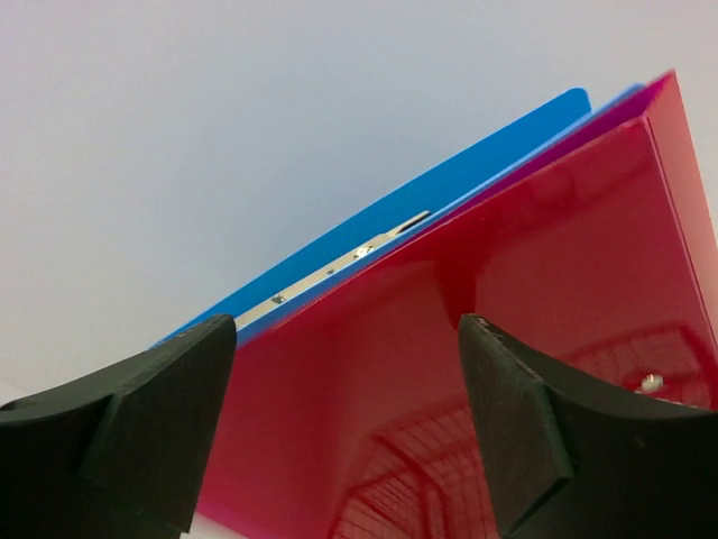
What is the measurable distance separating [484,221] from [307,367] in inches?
3.12

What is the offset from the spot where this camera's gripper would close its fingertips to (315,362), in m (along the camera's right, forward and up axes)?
(-0.011, 0.008, -0.015)

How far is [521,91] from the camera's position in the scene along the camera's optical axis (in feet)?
0.809

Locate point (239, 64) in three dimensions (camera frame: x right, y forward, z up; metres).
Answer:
(-0.063, 0.224, 0.108)

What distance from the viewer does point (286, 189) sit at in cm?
26.9

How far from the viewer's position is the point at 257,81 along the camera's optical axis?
9.03 inches

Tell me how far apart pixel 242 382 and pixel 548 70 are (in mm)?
227

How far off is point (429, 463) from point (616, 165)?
13.9 centimetres

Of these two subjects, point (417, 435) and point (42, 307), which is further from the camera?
point (42, 307)

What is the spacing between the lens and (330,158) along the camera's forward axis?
0.852 ft

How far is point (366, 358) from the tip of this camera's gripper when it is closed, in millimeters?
17

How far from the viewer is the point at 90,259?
284 mm

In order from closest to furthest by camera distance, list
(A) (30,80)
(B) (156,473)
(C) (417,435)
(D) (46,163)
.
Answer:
1. (B) (156,473)
2. (C) (417,435)
3. (A) (30,80)
4. (D) (46,163)

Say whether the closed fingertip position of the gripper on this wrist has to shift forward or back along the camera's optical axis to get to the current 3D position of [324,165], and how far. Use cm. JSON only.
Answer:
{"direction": "forward", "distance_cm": 11.2}

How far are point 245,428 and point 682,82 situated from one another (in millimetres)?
300

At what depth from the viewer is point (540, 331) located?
15.5 cm

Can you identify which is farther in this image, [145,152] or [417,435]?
[145,152]

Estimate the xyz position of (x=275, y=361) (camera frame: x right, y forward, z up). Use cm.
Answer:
(-3.1, 15.5, -3.0)

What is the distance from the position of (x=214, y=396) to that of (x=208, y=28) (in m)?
0.179

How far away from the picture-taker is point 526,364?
3.79 inches

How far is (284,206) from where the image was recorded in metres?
0.275

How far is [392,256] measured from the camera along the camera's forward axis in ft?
0.443

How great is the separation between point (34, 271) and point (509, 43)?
0.322m

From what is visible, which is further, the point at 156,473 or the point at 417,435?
the point at 417,435

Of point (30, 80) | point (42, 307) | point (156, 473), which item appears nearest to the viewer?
point (156, 473)

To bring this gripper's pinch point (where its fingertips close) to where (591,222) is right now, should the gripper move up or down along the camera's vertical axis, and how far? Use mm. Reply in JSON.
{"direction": "up", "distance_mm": 32}

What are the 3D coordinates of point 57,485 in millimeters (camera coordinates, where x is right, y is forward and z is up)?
(-47, 66, -32)
